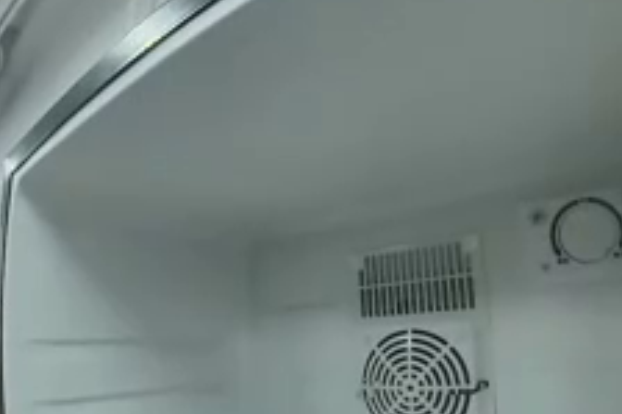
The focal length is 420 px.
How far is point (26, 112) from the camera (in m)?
2.056
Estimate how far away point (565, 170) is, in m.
0.228
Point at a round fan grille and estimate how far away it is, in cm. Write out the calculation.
Location: (420, 384)
Endpoints: (366, 357), (465, 413)
Size in pixels = √((465 − 366)² + (413 − 357)²) = 114 px
Real size ≈ 7.9 cm
Distance from the camera = focal length × real size ÷ size in pixels = 420 × 7.9 ÷ 114 = 29.1 cm
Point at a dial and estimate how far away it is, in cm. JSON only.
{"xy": [584, 232], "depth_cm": 23.0}
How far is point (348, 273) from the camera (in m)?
0.327
